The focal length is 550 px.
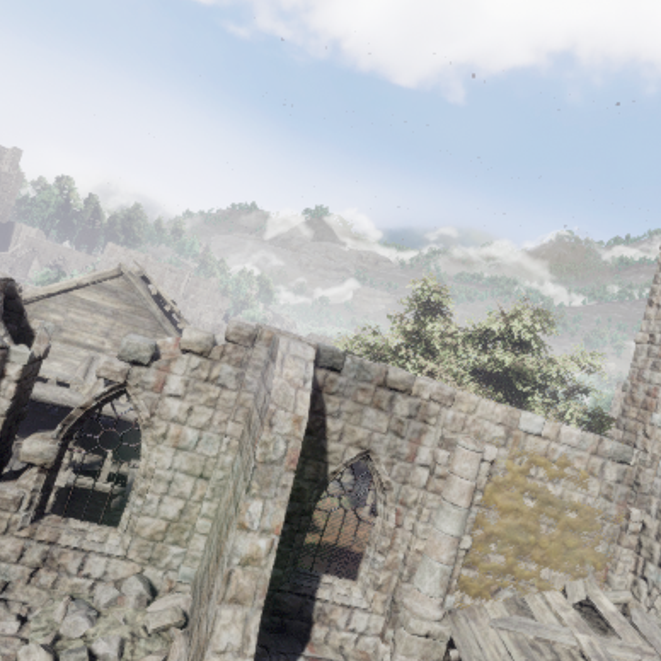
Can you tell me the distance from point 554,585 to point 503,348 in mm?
9991

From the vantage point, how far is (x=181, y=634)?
959cm

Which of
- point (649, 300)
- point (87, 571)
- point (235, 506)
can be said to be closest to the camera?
point (235, 506)

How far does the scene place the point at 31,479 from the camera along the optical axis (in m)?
10.6

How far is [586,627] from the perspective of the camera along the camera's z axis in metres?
12.4

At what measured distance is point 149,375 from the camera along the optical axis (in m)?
11.0

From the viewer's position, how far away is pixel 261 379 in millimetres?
10985

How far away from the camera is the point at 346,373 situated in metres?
12.0

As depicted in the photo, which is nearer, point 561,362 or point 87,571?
point 87,571

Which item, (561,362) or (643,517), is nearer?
(643,517)

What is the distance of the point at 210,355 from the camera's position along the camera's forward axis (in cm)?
1126

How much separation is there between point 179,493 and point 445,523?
5.69 metres

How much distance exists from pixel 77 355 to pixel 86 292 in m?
2.15

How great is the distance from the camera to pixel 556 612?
42.3 ft

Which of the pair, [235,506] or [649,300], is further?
[649,300]

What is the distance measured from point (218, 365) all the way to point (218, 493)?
8.43 feet

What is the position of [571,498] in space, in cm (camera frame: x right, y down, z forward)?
(575, 396, 1357)

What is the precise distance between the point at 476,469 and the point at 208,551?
19.2 ft

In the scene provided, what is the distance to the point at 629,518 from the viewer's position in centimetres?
1379

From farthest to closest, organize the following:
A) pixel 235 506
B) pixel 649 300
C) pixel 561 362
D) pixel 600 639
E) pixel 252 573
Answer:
pixel 561 362
pixel 649 300
pixel 600 639
pixel 235 506
pixel 252 573

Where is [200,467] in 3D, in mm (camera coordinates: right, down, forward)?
(-2692, 2778, 11429)

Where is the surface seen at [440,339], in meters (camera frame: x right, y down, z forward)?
(4.17, 0.29, 20.99)

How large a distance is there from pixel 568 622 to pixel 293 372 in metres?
8.44
